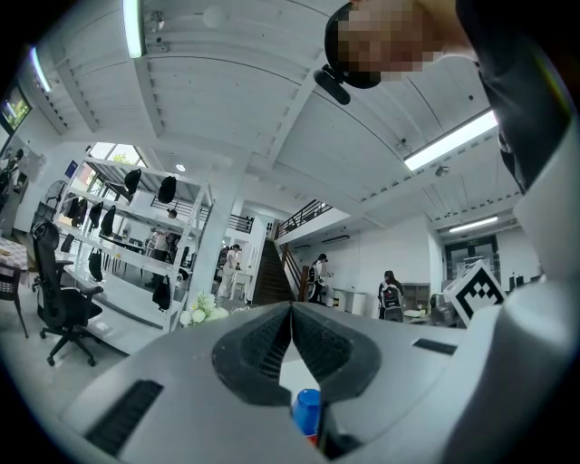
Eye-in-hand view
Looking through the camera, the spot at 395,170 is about 1.6 m away.
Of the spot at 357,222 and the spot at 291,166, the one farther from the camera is the spot at 357,222.
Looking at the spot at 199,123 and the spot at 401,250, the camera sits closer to the spot at 199,123.
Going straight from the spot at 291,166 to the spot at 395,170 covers 1.6 m.
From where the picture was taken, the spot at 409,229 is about 2.4 m away.
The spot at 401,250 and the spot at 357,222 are 1.2 m apart.
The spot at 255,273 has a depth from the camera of 3.3 m.
